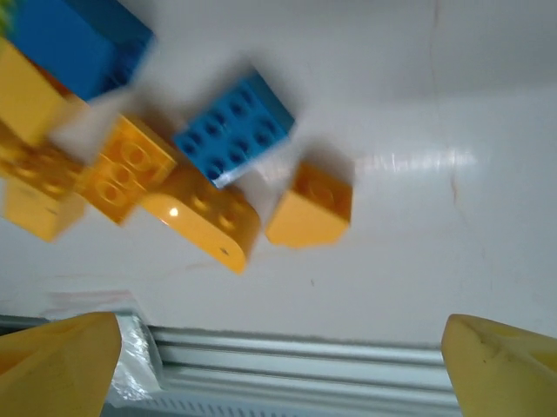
> Which side of the small blue brick located at (246,122), left or right as the camera sees it, would you poke so that it slides farther from the orange-yellow brick located at (136,160)?
left
> Which should a helper touch first if told to work through the objects from left to right in this photo, the orange-yellow brick located at (136,160) or the small blue brick located at (246,122)?
the orange-yellow brick
